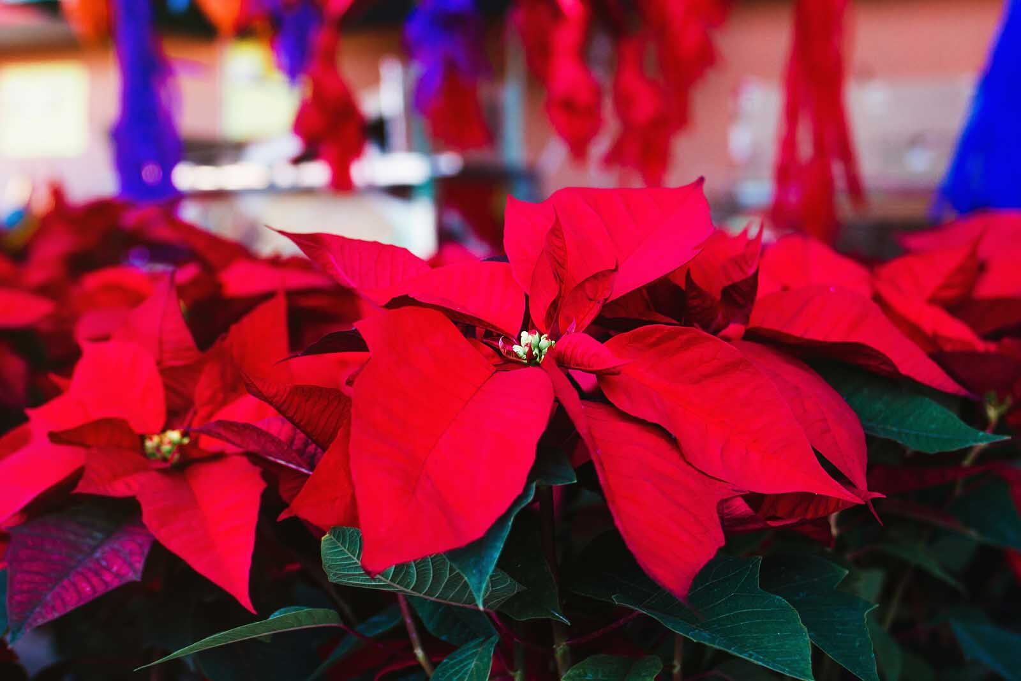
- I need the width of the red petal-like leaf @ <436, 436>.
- 8.4 cm, roughly.
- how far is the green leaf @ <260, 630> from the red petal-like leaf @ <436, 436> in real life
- They're about 12.2 cm apart.
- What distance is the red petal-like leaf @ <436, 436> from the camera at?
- Roughly 45.9 cm from the viewpoint.
